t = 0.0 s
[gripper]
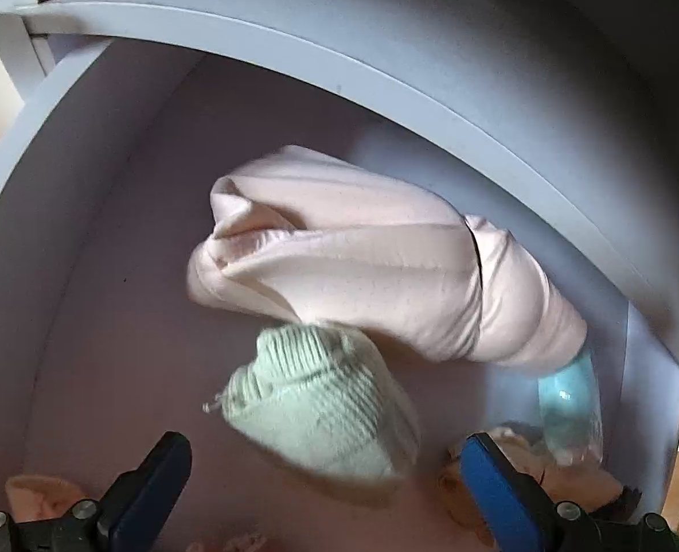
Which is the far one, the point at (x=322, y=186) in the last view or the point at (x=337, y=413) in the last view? point at (x=322, y=186) in the last view
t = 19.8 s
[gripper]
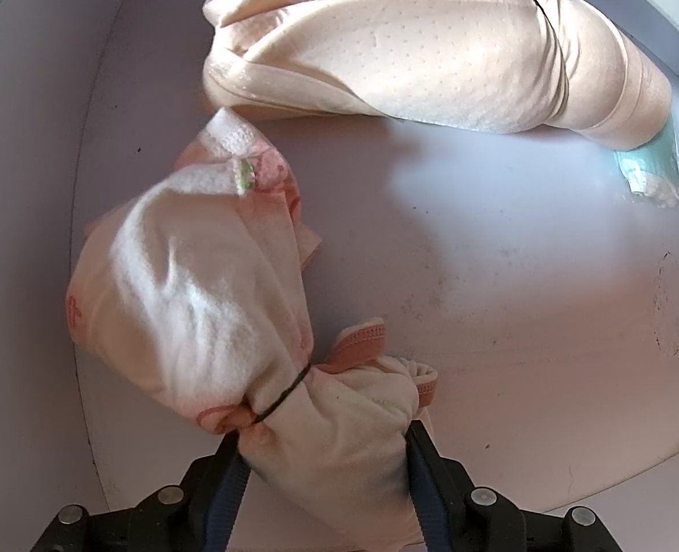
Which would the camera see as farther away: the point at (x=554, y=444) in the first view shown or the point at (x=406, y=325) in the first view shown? point at (x=554, y=444) in the first view shown
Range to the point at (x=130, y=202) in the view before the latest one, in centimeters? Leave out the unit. 17.2
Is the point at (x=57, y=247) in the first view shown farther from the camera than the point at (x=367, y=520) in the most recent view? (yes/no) yes
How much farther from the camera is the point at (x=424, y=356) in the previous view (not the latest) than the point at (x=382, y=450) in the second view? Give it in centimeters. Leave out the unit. 6.6
